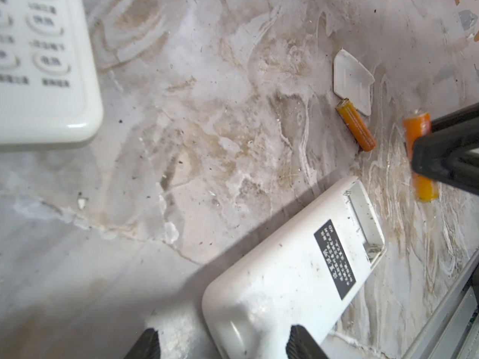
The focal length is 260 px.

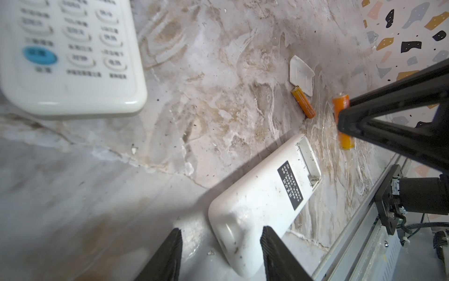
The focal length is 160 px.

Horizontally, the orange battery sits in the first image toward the right.
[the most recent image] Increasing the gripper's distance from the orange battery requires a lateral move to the left.
